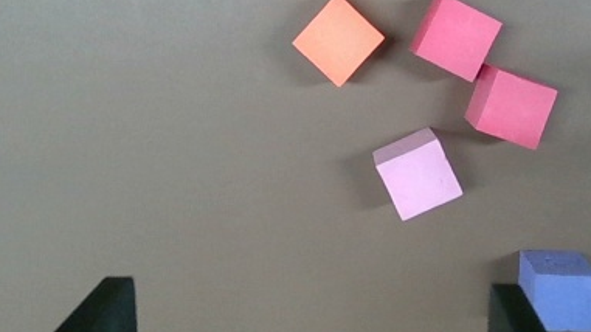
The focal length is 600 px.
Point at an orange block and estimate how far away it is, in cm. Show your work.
Position in the image: (340, 38)
Edges: (315, 65), (361, 15)
Span in pixels = √((361 - 315)² + (65 - 15)²) = 68 px
Real span ≈ 6.2 cm
Distance = focal length · real span / span in pixels = 600 · 6.2 / 68 = 54.7 cm
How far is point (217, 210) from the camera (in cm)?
63.0
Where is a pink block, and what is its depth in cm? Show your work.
Position in the image: (455, 38)
Edges: (422, 20), (486, 52)
Span in pixels = √((486 - 422)² + (52 - 20)²) = 72 px
Real span ≈ 6.6 cm
Distance = focal length · real span / span in pixels = 600 · 6.6 / 72 = 55.0 cm
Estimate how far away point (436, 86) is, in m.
0.61
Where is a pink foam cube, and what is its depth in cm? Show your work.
Position in the image: (509, 107)
Edges: (474, 94), (547, 120)
Span in pixels = √((547 - 474)² + (120 - 94)²) = 77 px
Real span ≈ 7.2 cm
Distance = focal length · real span / span in pixels = 600 · 7.2 / 77 = 56.1 cm
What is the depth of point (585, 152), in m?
0.62
